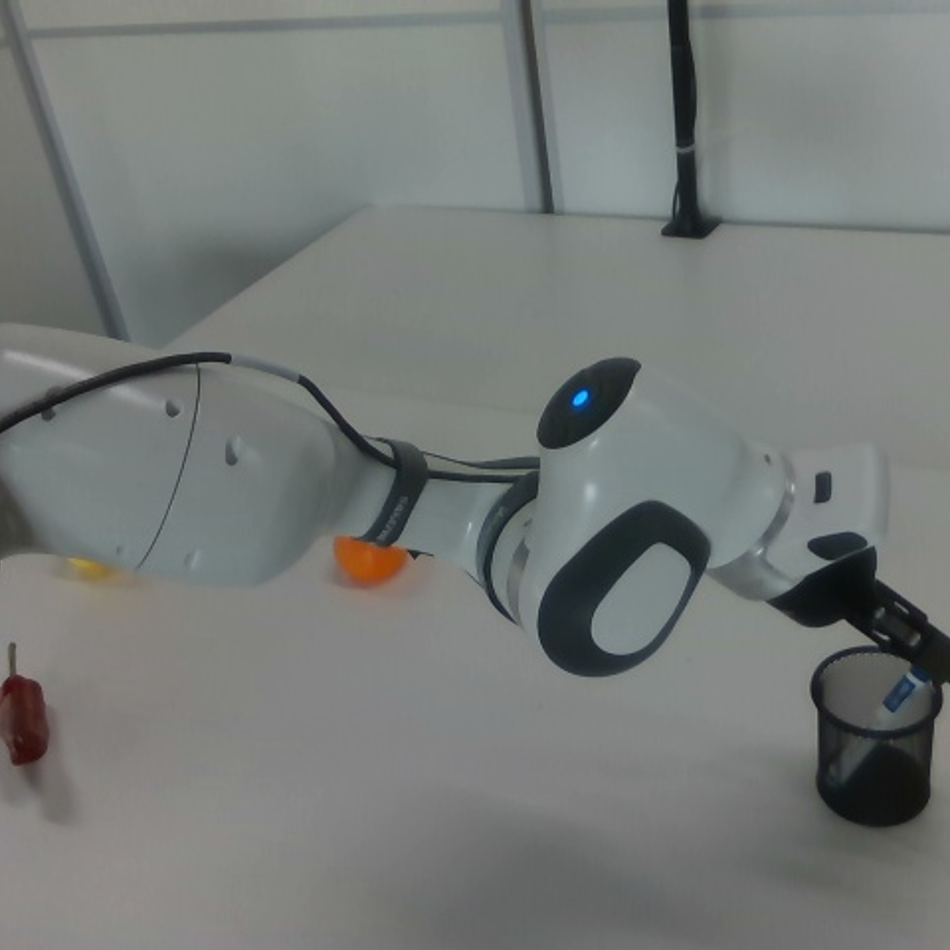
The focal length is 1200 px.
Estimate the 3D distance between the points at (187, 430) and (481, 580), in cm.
25.0
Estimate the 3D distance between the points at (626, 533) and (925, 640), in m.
0.221
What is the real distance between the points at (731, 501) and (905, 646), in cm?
15.8
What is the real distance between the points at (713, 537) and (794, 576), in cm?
6.5
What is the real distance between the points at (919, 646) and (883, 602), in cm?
3.5
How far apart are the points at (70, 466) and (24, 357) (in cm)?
5.4
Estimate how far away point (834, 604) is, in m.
0.751
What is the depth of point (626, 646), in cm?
67.8
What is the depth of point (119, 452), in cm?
54.8
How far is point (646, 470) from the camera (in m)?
0.662
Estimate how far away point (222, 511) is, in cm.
56.3
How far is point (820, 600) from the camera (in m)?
0.748
